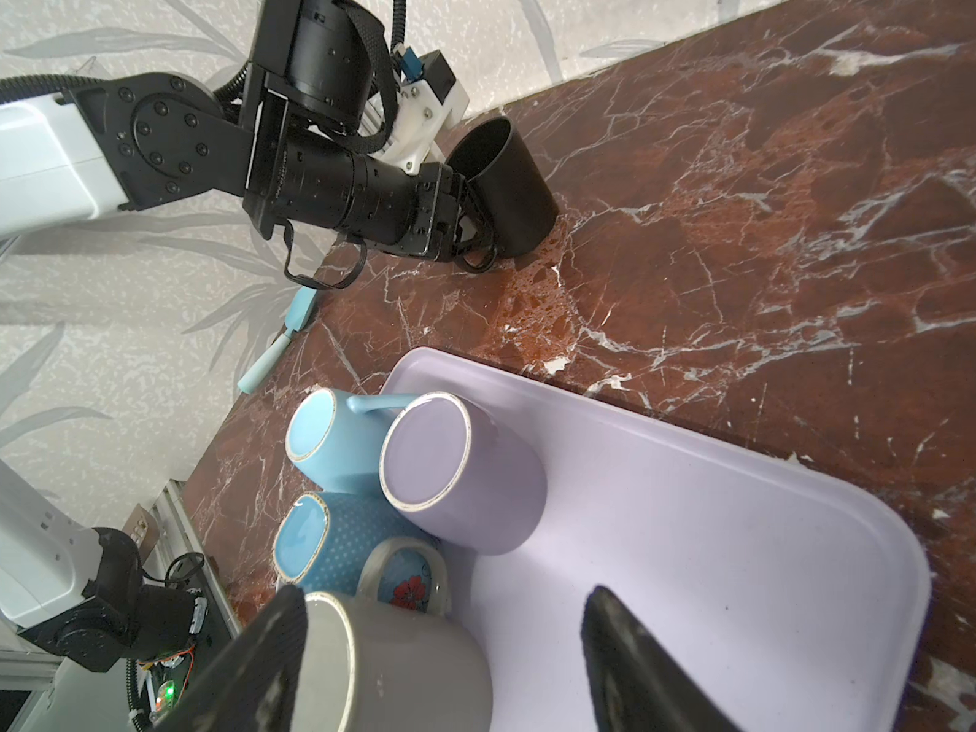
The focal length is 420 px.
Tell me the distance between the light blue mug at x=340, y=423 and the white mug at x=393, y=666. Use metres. I get 0.151 meters.
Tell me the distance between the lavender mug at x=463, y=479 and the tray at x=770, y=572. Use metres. I get 0.154 meters.
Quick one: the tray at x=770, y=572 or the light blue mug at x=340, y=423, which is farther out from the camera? The farther one is the light blue mug.
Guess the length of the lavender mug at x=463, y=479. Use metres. It's 0.115 meters long.
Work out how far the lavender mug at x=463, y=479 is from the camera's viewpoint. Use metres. Somewhere near 0.233 meters.
